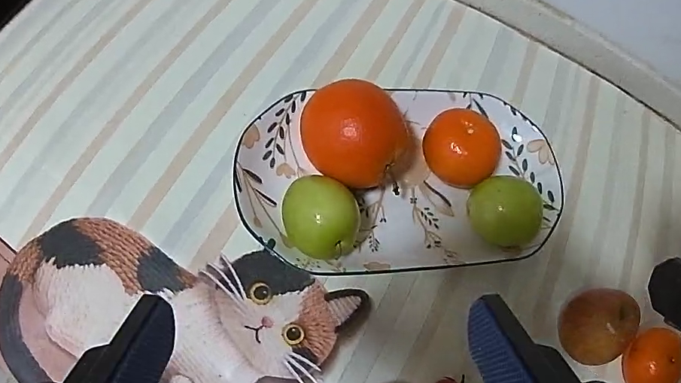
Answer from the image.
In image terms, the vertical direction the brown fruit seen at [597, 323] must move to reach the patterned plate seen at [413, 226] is up.
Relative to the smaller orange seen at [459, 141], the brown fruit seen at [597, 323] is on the right in the image.
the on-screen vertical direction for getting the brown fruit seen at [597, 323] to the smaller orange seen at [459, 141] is up
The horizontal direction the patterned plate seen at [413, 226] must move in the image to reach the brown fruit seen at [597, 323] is right.
